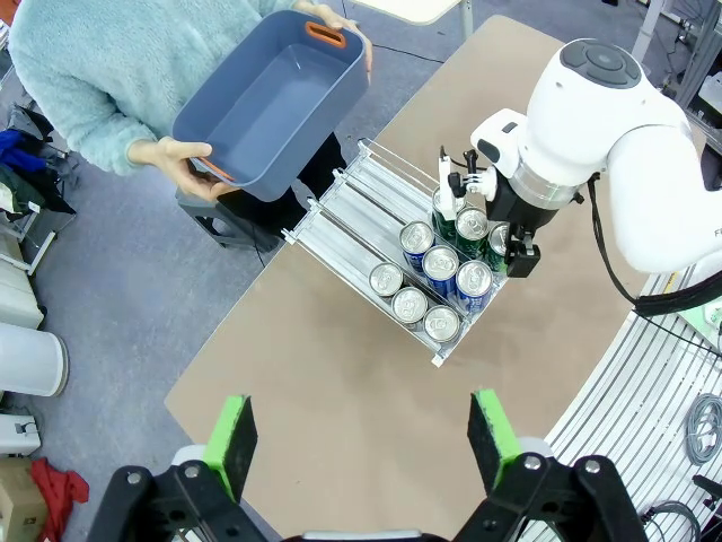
* **dist pixel x=520, y=26 to the cans at x=439, y=265:** 69.5 cm.
* **the dispenser at x=351, y=216/the cans at x=439, y=265 closer to camera:** The cans.
* **pixel x=217, y=346 camera depth:** 76.4 cm.
